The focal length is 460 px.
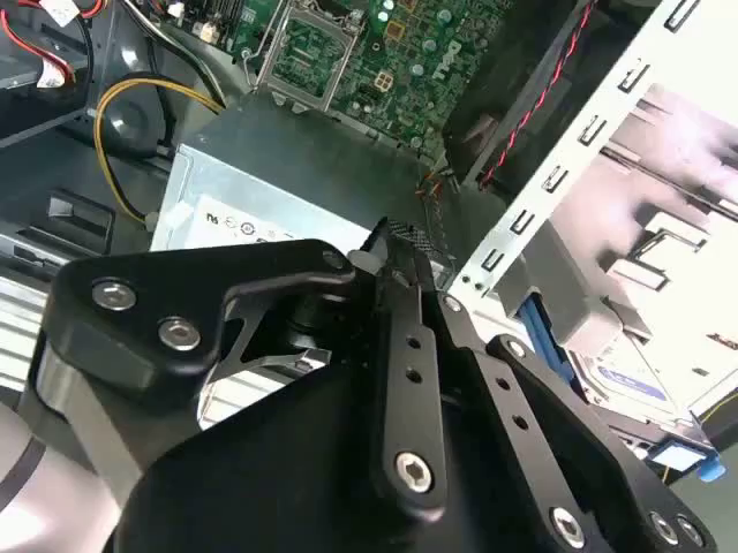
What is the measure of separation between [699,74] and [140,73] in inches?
15.00

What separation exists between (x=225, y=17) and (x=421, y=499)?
0.317 meters

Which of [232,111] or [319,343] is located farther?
[232,111]

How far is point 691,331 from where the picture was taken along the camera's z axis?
0.441 metres

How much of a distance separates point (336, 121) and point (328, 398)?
277mm

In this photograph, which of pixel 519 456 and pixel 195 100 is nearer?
pixel 519 456

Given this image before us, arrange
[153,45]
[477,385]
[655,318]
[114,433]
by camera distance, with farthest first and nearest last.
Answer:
[655,318] > [153,45] > [477,385] > [114,433]

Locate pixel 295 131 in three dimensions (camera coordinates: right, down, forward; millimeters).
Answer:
(-42, -85, 273)

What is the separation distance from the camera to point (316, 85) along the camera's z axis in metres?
0.314

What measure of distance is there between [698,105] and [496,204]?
23.2 cm

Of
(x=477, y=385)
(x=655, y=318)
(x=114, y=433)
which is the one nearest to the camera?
(x=114, y=433)

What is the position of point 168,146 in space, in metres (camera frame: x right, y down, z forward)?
(-0.153, -0.099, 0.353)

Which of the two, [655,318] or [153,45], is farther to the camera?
[655,318]

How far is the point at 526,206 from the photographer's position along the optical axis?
7.57 inches

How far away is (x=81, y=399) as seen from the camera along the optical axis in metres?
0.070

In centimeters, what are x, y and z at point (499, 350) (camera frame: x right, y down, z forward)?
(3.4, 1.9, 11.5)

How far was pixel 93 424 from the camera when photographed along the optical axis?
0.068m

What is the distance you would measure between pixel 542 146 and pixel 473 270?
0.061 metres

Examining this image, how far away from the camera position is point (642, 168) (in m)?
0.345

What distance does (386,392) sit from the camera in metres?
0.076

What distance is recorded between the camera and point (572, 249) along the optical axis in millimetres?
388

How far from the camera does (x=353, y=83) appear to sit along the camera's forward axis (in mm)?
312

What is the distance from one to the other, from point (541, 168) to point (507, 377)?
115 millimetres
